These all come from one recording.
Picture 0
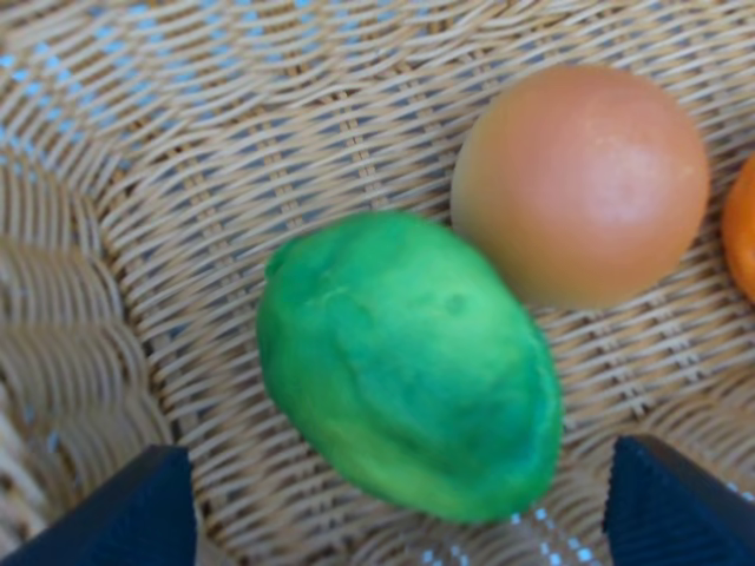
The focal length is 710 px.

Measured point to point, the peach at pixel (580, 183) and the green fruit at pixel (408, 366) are 0.07 m apart.
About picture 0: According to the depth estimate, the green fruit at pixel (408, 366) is 0.14 m from the camera.
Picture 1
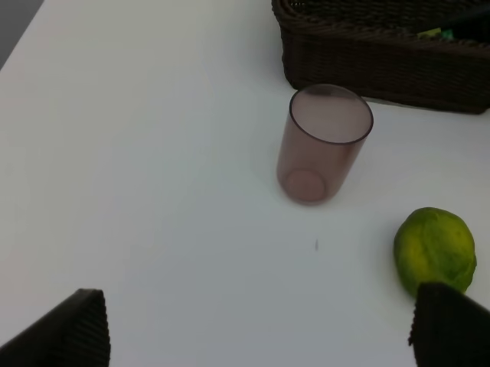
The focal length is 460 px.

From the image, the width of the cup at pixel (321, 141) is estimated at 0.06 m.
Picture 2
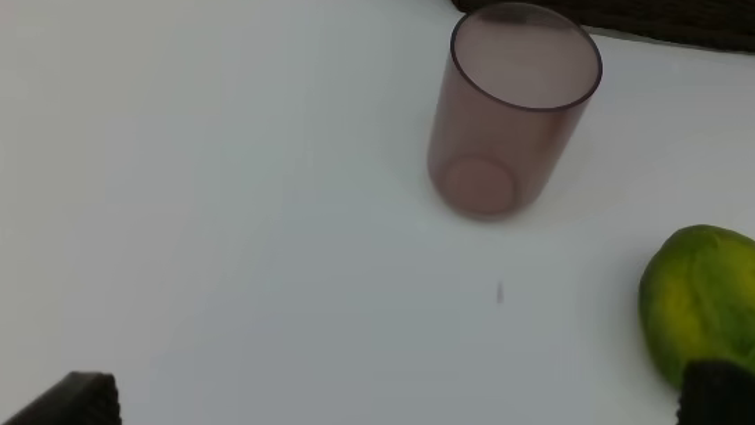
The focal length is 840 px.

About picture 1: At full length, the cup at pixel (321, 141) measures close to 0.11 m.
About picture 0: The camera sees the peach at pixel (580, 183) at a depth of 0.17 m.
